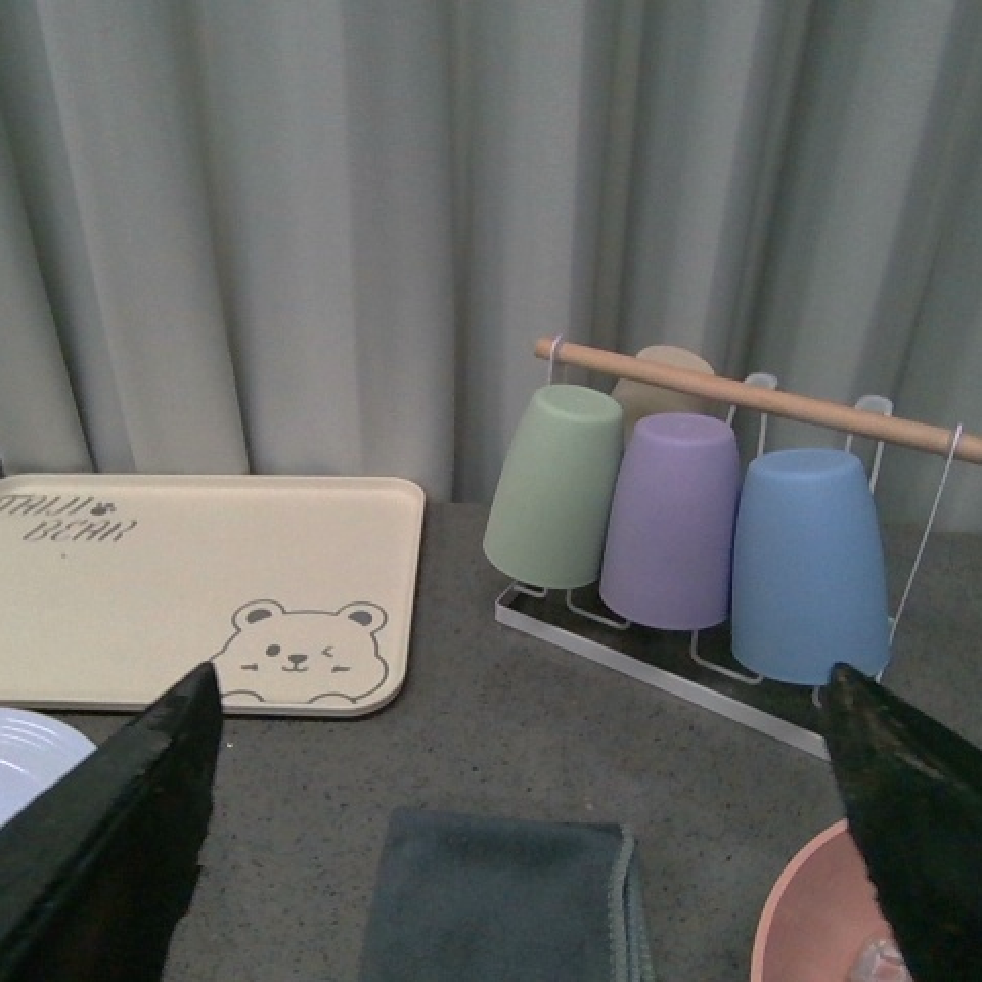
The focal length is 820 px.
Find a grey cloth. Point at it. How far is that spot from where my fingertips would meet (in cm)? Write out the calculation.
Where the fingertips would meet: at (502, 683), depth ≈ 10.0 cm
Grey cloth: at (502, 901), depth ≈ 36.3 cm
Forward = object depth − fingertip depth = 36.3 − 10.0 = 26.3 cm
Right of the fingertips ≈ 2.1 cm
Down from the fingertips ≈ 15.7 cm
Distance = √(forward² + right² + down²) = √(26.3² + 2.1² + 15.7²) = 30.7 cm
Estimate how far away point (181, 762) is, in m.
0.09
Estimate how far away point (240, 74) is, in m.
0.55
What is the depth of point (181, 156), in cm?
56.8
